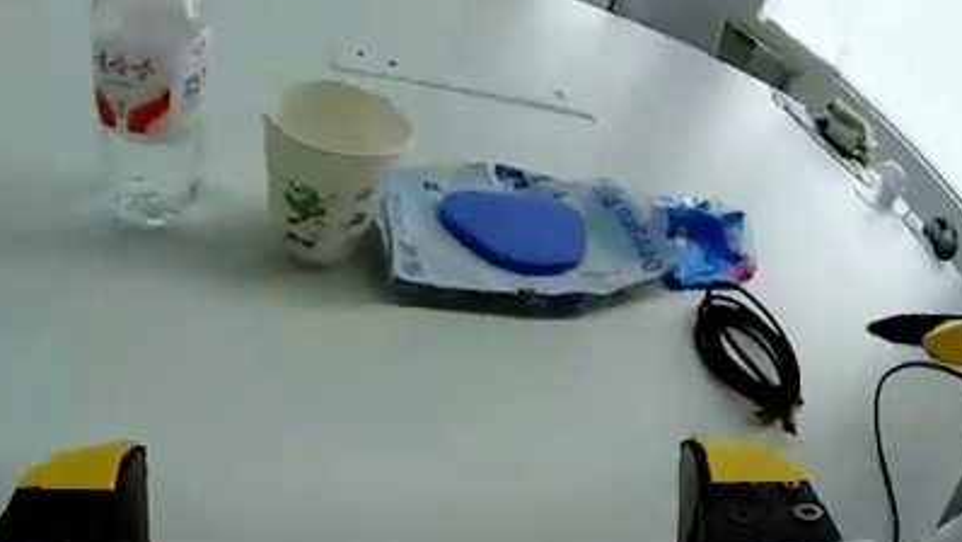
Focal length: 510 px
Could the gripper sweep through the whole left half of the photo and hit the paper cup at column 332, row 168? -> yes
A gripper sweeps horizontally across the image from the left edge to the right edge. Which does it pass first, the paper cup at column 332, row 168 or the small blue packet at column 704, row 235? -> the paper cup
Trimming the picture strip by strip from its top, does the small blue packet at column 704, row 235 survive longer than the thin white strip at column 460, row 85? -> yes
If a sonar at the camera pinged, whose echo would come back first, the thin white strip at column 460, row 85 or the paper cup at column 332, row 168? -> the paper cup
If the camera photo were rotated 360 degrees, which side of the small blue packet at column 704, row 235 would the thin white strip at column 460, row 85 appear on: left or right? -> left
